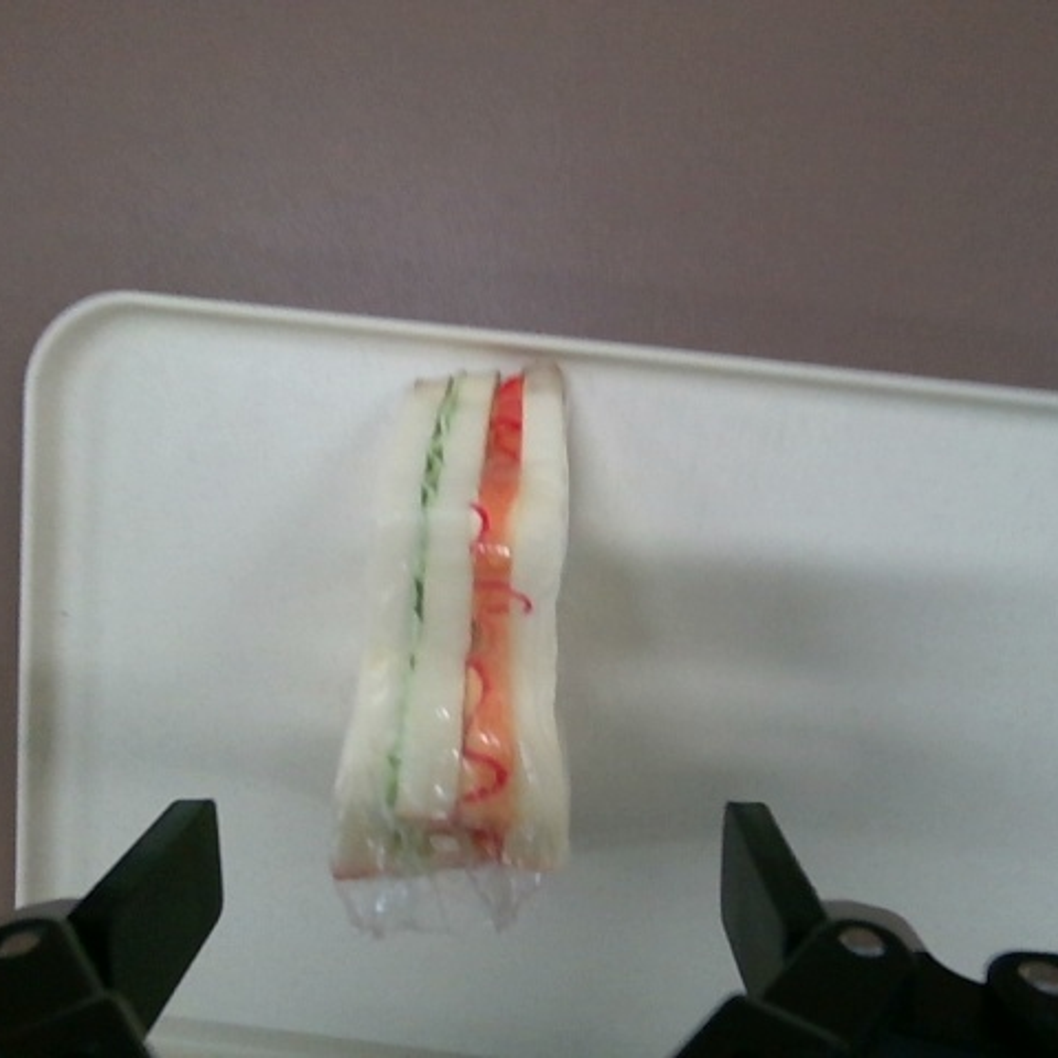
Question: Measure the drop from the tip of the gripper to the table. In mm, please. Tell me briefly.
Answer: The drop is 116 millimeters.

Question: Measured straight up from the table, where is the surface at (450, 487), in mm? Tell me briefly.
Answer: Its height is 50 millimeters.

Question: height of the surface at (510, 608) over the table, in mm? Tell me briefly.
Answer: Its height is 68 millimeters.

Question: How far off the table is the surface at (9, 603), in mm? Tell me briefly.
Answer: It's 0 millimeters up.

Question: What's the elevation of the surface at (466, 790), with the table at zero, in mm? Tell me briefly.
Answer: It's 92 millimeters up.

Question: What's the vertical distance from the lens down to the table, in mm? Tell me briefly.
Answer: The camera is at 270 millimeters.

